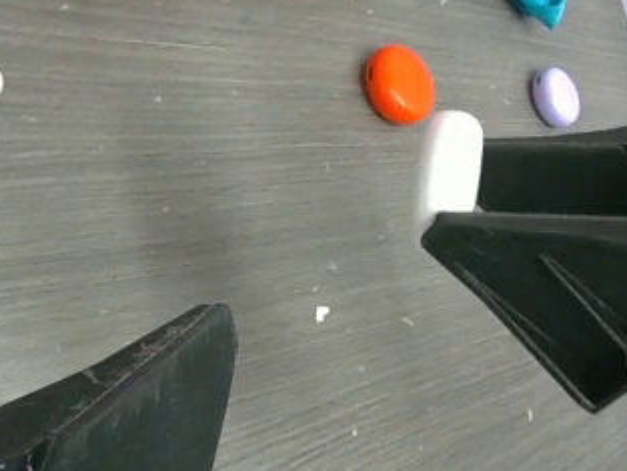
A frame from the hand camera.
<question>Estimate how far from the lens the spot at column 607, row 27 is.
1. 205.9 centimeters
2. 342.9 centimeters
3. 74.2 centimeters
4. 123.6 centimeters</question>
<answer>3. 74.2 centimeters</answer>
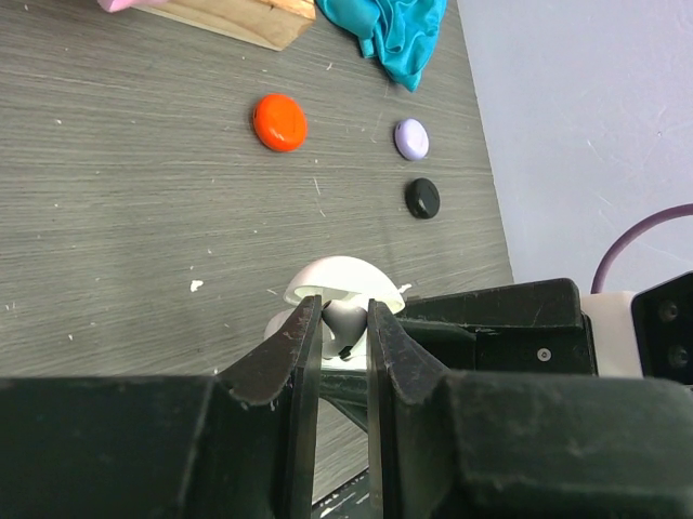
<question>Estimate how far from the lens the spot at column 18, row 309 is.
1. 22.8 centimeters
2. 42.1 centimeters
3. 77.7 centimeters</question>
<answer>1. 22.8 centimeters</answer>
